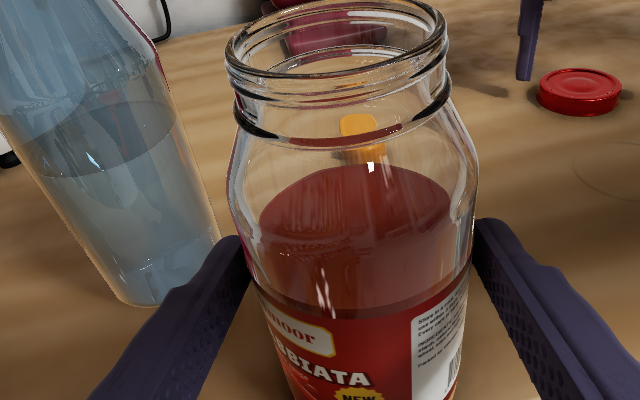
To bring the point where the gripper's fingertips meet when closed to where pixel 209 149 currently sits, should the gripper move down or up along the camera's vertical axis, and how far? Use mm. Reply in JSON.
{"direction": "up", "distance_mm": 61}

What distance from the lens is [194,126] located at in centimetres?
42.1

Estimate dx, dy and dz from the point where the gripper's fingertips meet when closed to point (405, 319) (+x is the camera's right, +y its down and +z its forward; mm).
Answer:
(10, 16, -40)

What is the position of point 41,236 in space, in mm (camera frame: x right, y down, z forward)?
(-199, 26, 323)

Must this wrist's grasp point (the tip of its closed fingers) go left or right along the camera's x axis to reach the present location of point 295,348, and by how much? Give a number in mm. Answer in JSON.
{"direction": "left", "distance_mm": 22}

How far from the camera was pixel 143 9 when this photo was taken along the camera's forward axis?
24.67 inches

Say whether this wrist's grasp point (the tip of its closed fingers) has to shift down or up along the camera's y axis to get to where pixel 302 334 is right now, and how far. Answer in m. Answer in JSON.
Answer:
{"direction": "down", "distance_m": 0.023}

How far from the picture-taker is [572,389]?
8.4cm

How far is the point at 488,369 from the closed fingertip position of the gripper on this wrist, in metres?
0.093

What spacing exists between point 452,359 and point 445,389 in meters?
0.016

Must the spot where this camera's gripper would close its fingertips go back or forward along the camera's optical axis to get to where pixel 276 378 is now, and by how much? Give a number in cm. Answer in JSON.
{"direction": "forward", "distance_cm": 4.7}

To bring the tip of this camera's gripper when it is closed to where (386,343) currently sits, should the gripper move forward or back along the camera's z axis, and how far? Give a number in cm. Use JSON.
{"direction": "back", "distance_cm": 3.5}

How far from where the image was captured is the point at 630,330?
0.208 meters

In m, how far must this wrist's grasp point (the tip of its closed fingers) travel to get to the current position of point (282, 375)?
0.087

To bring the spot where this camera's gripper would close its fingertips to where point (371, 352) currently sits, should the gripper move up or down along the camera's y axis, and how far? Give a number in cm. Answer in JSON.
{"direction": "down", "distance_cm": 2.8}

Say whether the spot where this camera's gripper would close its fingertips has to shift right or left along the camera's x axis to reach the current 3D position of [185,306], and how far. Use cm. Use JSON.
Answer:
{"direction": "left", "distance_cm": 5.0}

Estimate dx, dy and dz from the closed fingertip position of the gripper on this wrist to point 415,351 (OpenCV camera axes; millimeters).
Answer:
(15, 29, -28)

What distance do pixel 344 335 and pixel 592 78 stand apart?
347 millimetres

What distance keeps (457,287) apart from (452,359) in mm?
41

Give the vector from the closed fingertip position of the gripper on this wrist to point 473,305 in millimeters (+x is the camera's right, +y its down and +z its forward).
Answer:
(64, 36, 63)
